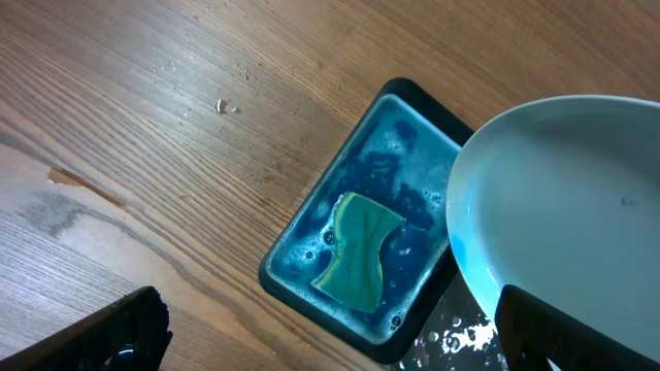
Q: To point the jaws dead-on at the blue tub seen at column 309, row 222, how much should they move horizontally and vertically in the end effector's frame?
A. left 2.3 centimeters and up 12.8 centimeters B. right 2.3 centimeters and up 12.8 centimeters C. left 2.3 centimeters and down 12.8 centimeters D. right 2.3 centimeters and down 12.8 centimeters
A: C
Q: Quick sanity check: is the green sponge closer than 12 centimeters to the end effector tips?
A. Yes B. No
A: B
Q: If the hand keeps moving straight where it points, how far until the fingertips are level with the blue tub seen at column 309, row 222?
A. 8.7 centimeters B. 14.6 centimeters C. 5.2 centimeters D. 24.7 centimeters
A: D
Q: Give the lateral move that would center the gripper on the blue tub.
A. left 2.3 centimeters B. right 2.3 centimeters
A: A
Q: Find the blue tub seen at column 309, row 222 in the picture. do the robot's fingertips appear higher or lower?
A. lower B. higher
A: A
